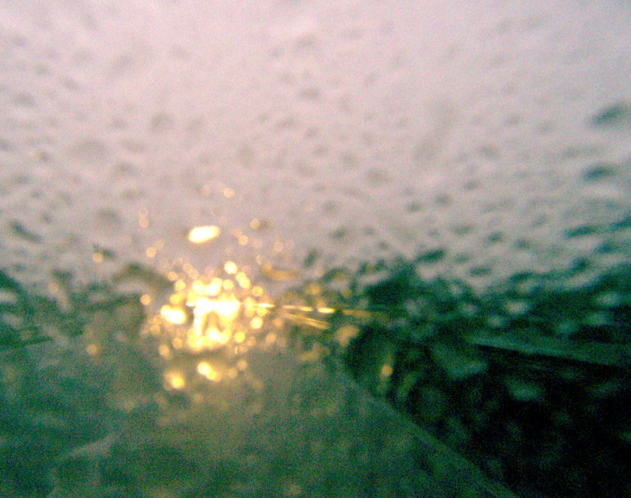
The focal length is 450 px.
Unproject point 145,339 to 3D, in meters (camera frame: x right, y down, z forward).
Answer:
(-8.31, 4.35, 20.45)

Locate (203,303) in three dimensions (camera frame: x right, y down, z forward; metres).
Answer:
(-13.69, 6.48, 52.00)

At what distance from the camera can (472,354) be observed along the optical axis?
27.1ft

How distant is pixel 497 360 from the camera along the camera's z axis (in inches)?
293

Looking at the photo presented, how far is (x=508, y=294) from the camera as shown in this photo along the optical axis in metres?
39.7

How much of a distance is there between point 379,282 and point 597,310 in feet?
119

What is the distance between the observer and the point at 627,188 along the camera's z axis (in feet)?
93.5

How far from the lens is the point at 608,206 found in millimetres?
27386

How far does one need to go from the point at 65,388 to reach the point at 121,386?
3.87ft

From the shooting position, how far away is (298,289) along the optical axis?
147ft

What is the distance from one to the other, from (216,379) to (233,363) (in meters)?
2.29

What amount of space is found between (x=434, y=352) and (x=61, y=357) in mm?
12201

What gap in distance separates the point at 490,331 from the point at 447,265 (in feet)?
127

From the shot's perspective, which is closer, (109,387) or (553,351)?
(553,351)

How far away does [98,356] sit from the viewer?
1386cm

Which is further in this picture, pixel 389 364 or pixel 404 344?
pixel 389 364

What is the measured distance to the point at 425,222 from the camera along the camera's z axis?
44.7 metres

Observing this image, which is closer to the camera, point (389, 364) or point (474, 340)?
point (474, 340)

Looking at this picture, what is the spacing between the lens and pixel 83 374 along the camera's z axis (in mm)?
10207

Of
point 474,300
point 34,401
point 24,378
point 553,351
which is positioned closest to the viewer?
point 553,351

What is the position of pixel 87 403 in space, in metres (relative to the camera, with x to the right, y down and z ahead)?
(-3.96, 2.65, 7.00)

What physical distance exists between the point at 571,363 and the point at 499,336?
26.9 feet

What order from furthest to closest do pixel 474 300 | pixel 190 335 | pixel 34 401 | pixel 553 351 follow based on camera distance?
1. pixel 474 300
2. pixel 190 335
3. pixel 34 401
4. pixel 553 351
